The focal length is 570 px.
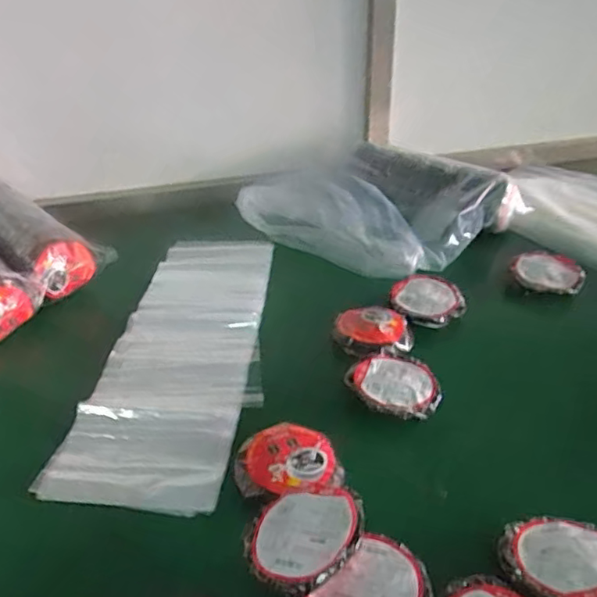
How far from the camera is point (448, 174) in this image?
68.39 inches

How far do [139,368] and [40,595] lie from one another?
478mm

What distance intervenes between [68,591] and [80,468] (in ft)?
0.677

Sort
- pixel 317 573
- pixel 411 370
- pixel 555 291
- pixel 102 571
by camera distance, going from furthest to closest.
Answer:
1. pixel 555 291
2. pixel 411 370
3. pixel 102 571
4. pixel 317 573

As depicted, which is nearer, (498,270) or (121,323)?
(121,323)

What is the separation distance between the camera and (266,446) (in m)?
0.952

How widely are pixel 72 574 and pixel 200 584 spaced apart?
19.8 cm

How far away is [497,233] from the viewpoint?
5.718ft

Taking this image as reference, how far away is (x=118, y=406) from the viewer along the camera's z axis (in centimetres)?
108.4

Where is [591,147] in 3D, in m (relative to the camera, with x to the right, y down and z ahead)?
(1.282, -0.663, 2.504)

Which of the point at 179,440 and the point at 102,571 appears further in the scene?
the point at 179,440

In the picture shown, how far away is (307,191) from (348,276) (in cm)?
26.5

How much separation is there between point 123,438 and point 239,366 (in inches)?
11.28

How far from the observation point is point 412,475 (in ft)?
3.562

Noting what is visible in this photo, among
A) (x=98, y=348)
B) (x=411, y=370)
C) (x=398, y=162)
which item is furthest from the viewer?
(x=398, y=162)

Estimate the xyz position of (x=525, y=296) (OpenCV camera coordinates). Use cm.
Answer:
(59.3, -0.5, 149.4)

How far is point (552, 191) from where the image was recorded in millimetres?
2108

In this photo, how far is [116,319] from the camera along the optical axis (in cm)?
138.1

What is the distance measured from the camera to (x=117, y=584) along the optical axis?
823 mm

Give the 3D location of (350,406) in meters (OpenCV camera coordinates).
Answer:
(0.107, 0.224, 1.182)

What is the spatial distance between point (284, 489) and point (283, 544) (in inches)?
4.53

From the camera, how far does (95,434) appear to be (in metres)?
1.033

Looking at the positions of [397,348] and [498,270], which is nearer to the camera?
[397,348]
